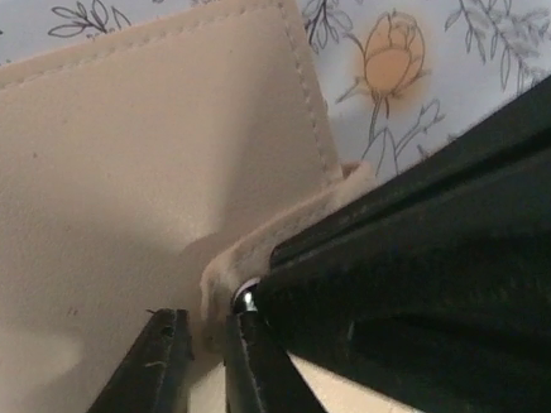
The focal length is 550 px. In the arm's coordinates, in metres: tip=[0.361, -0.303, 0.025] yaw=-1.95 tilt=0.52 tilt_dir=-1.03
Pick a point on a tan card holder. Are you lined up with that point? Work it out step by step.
Tan card holder: at (115, 166)
Going straight down, the gripper lands at: (205, 336)
Error right in the image ≈ -0.015 m
Error up in the image ≈ 0.030 m
Image right, in the arm's axes = (cos(yaw), sin(yaw)) = (cos(-1.95), sin(-1.95)) = (-0.370, -0.929)
Image up, in the arm's axes = (-sin(yaw), cos(yaw)) = (0.929, -0.370)
Move = error right × image right + error up × image up = -0.015 × (-0.370, -0.929) + 0.030 × (0.929, -0.370) = (0.033, 0.003) m
Target = tip + move = (0.361, -0.303) + (0.033, 0.003) = (0.394, -0.300) m
Length of the move = √(0.033² + 0.003²) = 0.033 m
Lined up (within 0.02 m)? 0.033 ≥ 0.02, so no
